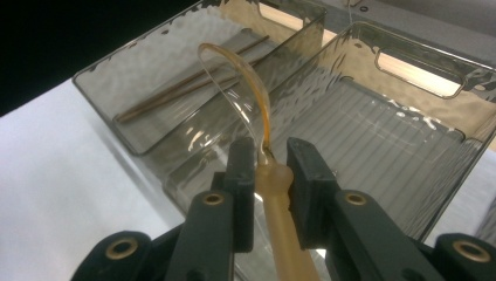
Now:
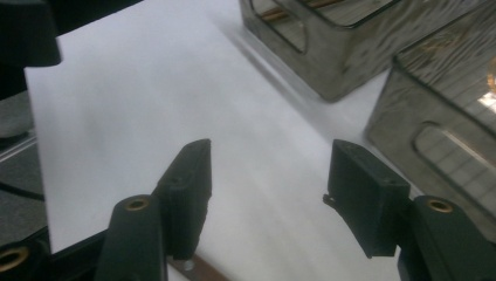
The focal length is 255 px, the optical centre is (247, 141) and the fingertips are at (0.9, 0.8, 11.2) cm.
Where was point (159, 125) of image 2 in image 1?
[31, 237]
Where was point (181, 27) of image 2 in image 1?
[60, 129]
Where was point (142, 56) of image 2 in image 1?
[20, 164]
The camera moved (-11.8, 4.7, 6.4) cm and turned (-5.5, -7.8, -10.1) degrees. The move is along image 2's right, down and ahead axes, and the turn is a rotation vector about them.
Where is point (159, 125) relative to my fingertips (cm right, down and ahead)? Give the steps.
In image 1: (31, 237)
Lens distortion: small
Corrected for the turn = (31, 237) rotated by (5.5, 7.8, 10.1) degrees = (79, 171)
Shift in x = 79 - 159 = -80 px
Pixels from centre = 79 - 247 = -168 px
Depth = (focal length × move right - pixels from centre × move ahead) / shift = (255 × (-11.8) - (-168) × 6.4) / (-80) = (-3009 - (-1075.2)) / (-80) = -1933.8 / (-80) = 24.2 cm
Right of the camera = (x - centre x) × depth / focal length = (159 - 247) × 24.2 / 255 = -8.4 cm
Down from the camera = (y - centre y) × depth / focal length = (125 - 141) × 24.2 / 255 = -1.5 cm
Offset = (right, down, depth) - fingertips = (-8.4, -1.5, 24.2) - (0.9, 0.8, 11.2) = (-9.3, -2.3, 13.0) cm
Is that point where the fingertips would close? no
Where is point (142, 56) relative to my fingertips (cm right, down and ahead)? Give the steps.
In image 1: (20, 164)
Lens distortion: small
Corrected for the turn = (20, 164) rotated by (5.5, 7.8, 10.1) degrees = (77, 105)
Shift in x = 77 - 142 = -65 px
Pixels from centre = 77 - 247 = -170 px
Depth = (focal length × move right - pixels from centre × move ahead) / shift = (255 × (-11.8) - (-170) × 6.4) / (-65) = (-3009 - (-1088)) / (-65) = -1921 / (-65) = 29.6 cm
Right of the camera = (x - centre x) × depth / focal length = (142 - 247) × 29.6 / 255 = -12.2 cm
Down from the camera = (y - centre y) × depth / focal length = (56 - 141) × 29.6 / 255 = -9.9 cm
Offset = (right, down, depth) - fingertips = (-12.2, -9.9, 29.6) - (0.9, 0.8, 11.2) = (-13.1, -10.7, 18.4) cm
Is that point where the fingertips would close? no
